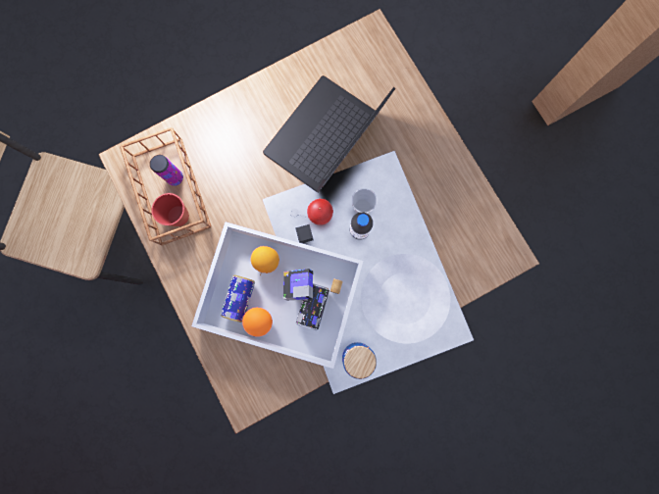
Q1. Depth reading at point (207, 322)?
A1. 4.3 feet.

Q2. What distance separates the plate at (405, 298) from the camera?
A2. 4.3 feet.

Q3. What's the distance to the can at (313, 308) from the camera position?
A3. 4.1 feet.

